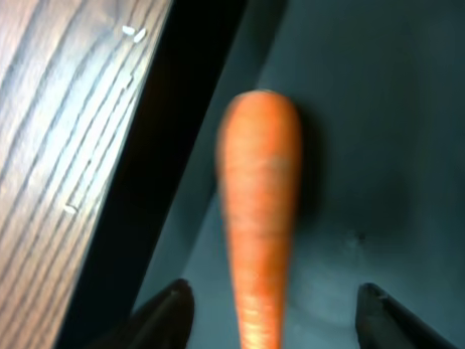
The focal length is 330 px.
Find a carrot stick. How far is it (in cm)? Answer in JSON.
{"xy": [260, 135], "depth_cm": 11.9}
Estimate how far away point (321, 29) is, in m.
0.136
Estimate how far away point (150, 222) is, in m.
0.146
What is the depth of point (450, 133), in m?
0.135
